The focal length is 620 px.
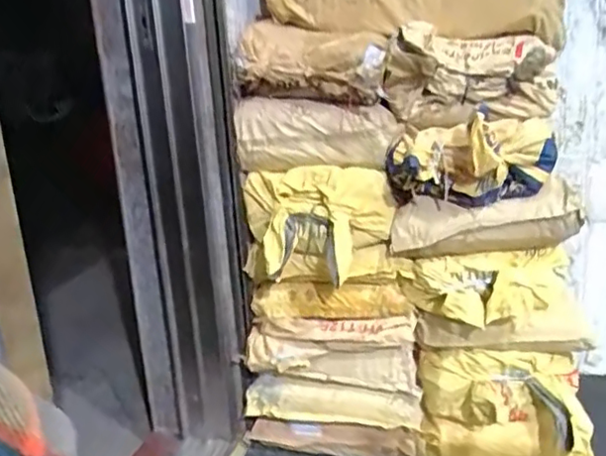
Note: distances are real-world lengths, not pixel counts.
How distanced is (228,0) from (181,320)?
0.89 m

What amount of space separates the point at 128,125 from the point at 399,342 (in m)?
0.91

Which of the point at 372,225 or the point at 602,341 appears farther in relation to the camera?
the point at 602,341

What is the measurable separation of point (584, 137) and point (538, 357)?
31.77 inches

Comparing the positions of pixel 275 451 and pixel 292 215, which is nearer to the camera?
pixel 292 215

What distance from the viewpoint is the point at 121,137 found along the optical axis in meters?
1.70

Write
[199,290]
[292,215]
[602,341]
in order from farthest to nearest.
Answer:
[602,341] > [199,290] > [292,215]

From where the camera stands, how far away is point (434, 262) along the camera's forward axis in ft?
5.13

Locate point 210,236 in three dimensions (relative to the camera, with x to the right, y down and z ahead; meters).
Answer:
(-0.251, 0.023, 1.691)

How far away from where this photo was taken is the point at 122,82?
5.349 feet

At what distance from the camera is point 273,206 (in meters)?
1.56

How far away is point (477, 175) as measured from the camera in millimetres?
1393

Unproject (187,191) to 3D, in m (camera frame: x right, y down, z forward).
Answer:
(-0.309, -0.097, 1.666)

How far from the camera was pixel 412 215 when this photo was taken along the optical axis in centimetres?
152.8

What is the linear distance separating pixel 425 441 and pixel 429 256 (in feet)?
1.65

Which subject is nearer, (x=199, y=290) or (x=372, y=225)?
(x=372, y=225)

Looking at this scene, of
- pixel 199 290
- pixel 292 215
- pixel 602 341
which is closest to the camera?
pixel 292 215

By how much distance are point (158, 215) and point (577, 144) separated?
133.6 cm

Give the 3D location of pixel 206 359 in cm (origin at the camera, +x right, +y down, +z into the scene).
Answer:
(-27.4, 37.3, 177.0)

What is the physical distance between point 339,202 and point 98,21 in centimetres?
79.3

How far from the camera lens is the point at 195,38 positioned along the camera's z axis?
1572 millimetres

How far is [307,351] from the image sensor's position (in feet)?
5.31

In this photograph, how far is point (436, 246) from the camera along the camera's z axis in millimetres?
1541
